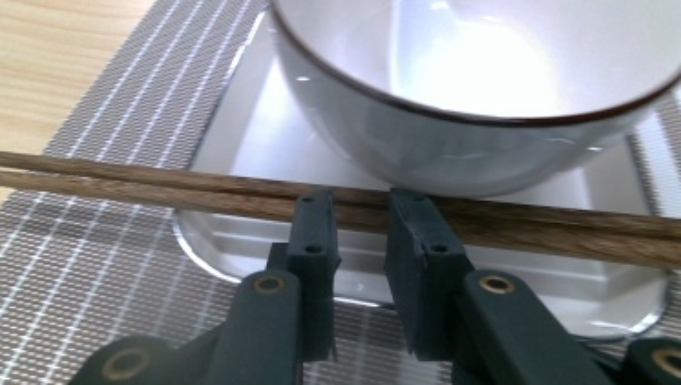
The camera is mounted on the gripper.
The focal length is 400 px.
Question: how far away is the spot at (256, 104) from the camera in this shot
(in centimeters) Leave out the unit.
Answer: 16.9

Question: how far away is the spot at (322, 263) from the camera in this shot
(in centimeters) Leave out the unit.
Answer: 7.5

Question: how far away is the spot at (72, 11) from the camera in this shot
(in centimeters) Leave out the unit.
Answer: 20.9

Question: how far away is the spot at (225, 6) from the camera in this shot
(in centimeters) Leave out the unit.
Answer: 21.4

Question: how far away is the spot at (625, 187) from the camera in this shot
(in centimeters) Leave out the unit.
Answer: 13.7

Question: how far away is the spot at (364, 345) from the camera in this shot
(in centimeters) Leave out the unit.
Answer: 12.0

